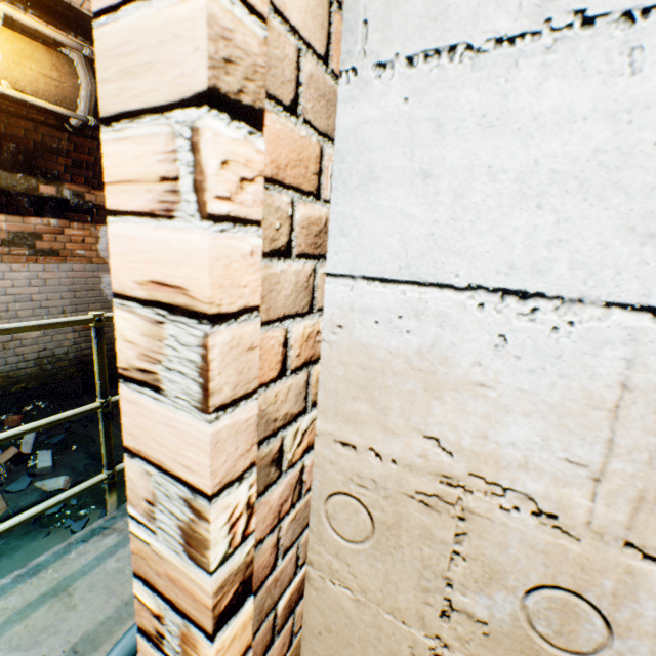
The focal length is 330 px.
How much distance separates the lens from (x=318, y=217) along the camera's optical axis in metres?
0.56

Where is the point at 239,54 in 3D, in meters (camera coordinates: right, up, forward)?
(-0.09, 0.27, 0.33)

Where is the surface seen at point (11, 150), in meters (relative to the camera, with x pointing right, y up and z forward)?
(-3.36, 1.89, 3.48)

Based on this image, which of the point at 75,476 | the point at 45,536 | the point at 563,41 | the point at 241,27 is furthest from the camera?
the point at 75,476

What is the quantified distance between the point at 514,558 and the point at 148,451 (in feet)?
1.96

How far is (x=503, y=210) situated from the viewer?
47 centimetres

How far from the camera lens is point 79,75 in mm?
2562

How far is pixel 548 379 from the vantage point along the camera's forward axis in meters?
0.47

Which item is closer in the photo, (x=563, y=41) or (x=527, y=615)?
(x=563, y=41)

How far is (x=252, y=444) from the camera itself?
45 centimetres

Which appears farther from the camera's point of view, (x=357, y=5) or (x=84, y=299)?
(x=84, y=299)

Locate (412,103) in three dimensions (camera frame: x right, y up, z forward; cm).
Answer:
(13, 35, 50)

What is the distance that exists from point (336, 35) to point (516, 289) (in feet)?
1.61

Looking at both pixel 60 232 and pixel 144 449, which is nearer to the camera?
pixel 144 449

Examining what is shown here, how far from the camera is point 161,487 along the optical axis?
45cm

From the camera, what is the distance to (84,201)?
424 cm

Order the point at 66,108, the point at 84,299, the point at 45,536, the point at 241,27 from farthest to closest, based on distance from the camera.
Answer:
the point at 84,299
the point at 45,536
the point at 66,108
the point at 241,27

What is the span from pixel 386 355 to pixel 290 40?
48 cm

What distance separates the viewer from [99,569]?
1.67 m

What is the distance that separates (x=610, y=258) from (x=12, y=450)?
16.3ft

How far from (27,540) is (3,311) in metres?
2.54

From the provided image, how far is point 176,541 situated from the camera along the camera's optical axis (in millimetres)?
452

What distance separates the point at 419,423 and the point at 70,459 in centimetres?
464
